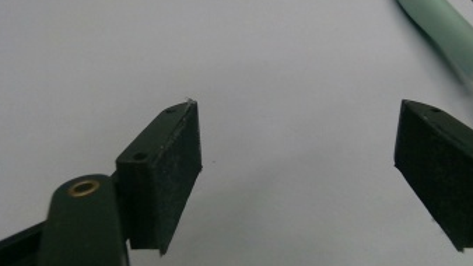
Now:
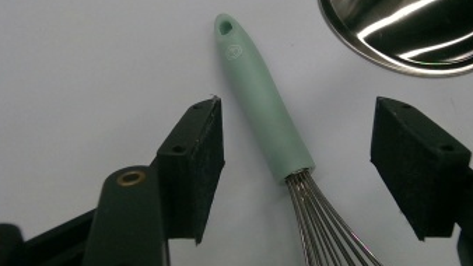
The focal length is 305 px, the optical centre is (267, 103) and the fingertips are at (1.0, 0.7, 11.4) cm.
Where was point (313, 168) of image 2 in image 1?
out of view
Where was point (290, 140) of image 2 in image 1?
out of view
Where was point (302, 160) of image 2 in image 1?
out of view
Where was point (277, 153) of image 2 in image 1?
[470, 51]
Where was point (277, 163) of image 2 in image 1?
[470, 59]
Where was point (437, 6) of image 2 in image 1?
out of view
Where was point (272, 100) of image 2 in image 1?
[458, 18]
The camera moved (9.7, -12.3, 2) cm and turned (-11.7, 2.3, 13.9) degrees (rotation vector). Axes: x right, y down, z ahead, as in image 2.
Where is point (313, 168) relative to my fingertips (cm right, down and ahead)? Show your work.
Same point in image 1: out of view, so can't triangulate
Depth by eye: about 15.3 cm
Right of the camera = (x - centre x) * depth / focal length = (313 - 267) * 15.3 / 305 = 2.3 cm
Down from the camera = (y - centre y) * depth / focal length = (168 - 103) * 15.3 / 305 = 3.3 cm
Offset = (right, down, depth) - fingertips = (2.3, 3.3, 15.3) - (1.0, 0.7, 11.4) = (1.3, 2.6, 3.9) cm
Would closing now pinch that exact spot? no
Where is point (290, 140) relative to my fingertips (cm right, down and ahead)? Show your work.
Same point in image 1: out of view, so can't triangulate
Depth by eye: about 15.7 cm
Right of the camera = (x - centre x) * depth / focal length = (290 - 267) * 15.7 / 305 = 1.2 cm
Down from the camera = (y - centre y) * depth / focal length = (140 - 103) * 15.7 / 305 = 1.9 cm
Offset = (right, down, depth) - fingertips = (1.2, 1.9, 15.7) - (1.0, 0.7, 11.4) = (0.2, 1.2, 4.3) cm
Would closing now pinch that exact spot? no
